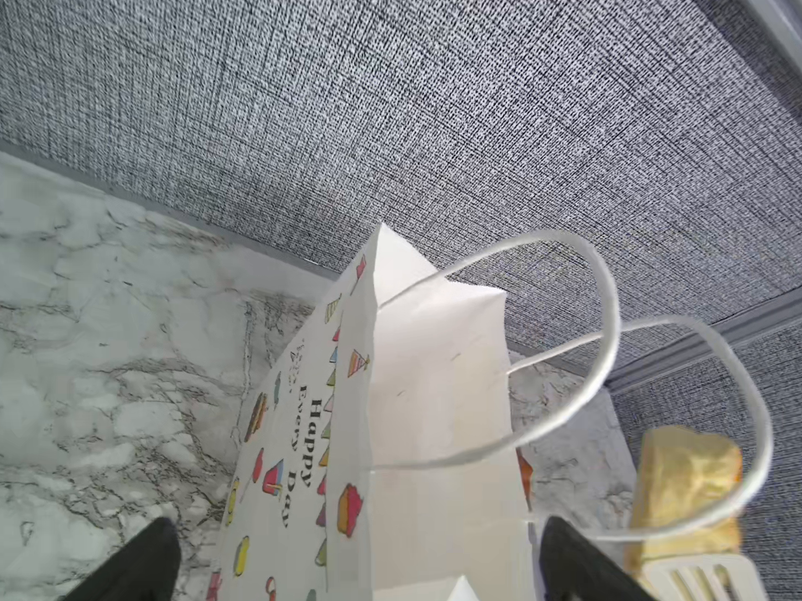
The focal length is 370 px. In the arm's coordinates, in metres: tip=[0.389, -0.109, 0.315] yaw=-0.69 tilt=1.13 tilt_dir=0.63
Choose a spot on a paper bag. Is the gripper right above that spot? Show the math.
Paper bag: at (357, 552)
Spot straight below the gripper: (185, 583)
Error right in the image ≈ 0.029 m
Error up in the image ≈ 0.003 m
Image right, in the arm's axes = (cos(yaw), sin(yaw)) = (cos(-0.69), sin(-0.69)) = (0.771, -0.637)
Image up, in the arm's axes = (-sin(yaw), cos(yaw)) = (0.637, 0.771)
Move = error right * image right + error up * image up = 0.029 * (0.771, -0.637) + 0.003 * (0.637, 0.771) = (0.024, -0.016) m
Target = tip + move = (0.389, -0.109) + (0.024, -0.016) = (0.413, -0.125) m
Distance to move = sqrt(0.024^2 + (-0.016)^2) = 0.029 m
Lined up (within 0.02 m)? 0.029 >= 0.02, so no
